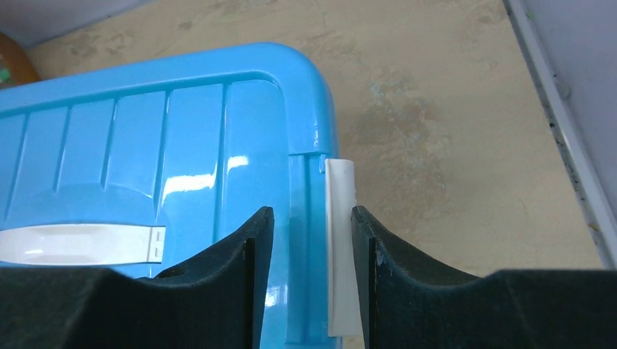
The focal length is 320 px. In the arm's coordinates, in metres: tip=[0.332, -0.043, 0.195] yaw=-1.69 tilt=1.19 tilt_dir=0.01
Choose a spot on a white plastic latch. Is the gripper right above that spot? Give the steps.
White plastic latch: pixel (58, 243)
Where the gripper would land: (312, 212)
Error right in the picture ≈ -0.166 m
Error up in the picture ≈ -0.012 m
Picture right, in the arm's axes = (cos(yaw), sin(yaw)) = (cos(-1.69), sin(-1.69)) = (-0.119, -0.993)
Picture up, in the arm's axes = (-sin(yaw), cos(yaw)) = (0.993, -0.119)
Move = error right × picture right + error up × picture up = -0.166 × (-0.119, -0.993) + (-0.012) × (0.993, -0.119) = (0.008, 0.166) m
New position = tip + move = (0.332, -0.043) + (0.008, 0.166) = (0.340, 0.123) m
Distance to move = √(0.008² + 0.166²) = 0.166 m
Lined up (within 0.02 m)? 0.166 ≥ 0.02, so no
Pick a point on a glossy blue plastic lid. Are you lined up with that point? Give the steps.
Glossy blue plastic lid: pixel (174, 142)
Where the gripper would land: (312, 212)
Error right in the picture ≈ -0.087 m
Error up in the picture ≈ 0.047 m
Picture right, in the arm's axes = (cos(yaw), sin(yaw)) = (cos(-1.69), sin(-1.69)) = (-0.119, -0.993)
Picture up, in the arm's axes = (-sin(yaw), cos(yaw)) = (0.993, -0.119)
Move = error right × picture right + error up × picture up = -0.087 × (-0.119, -0.993) + 0.047 × (0.993, -0.119) = (0.057, 0.081) m
New position = tip + move = (0.332, -0.043) + (0.057, 0.081) = (0.389, 0.038) m
Distance to move = √(0.057² + 0.081²) = 0.099 m
Lined up (within 0.02 m)? 0.099 ≥ 0.02, so no
